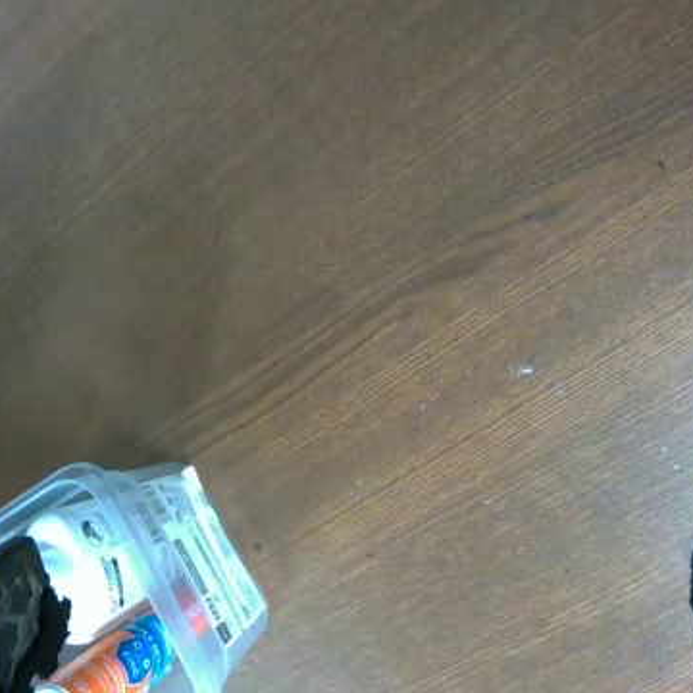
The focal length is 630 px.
Question: What depth would a depth sensor at the camera report for the white bottle in millimetres?
Answer: approx. 290 mm

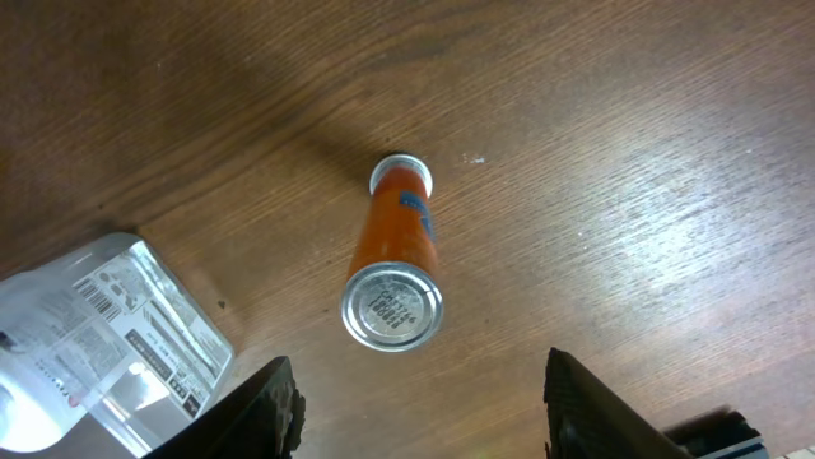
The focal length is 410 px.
Question: What depth would a depth sensor at the camera report for the white bottle in millimetres?
Answer: approx. 189 mm

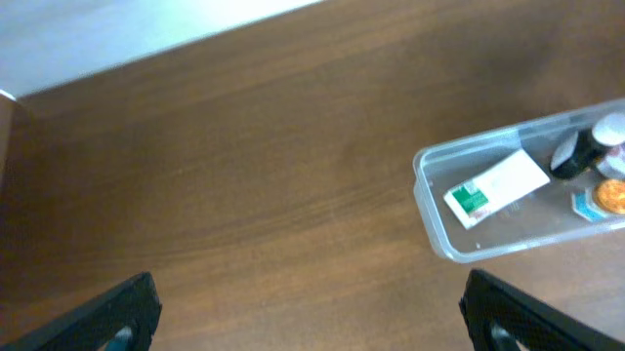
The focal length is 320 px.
Question: What depth would a depth sensor at the camera report for the gold lid in millimetres?
Answer: approx. 368 mm

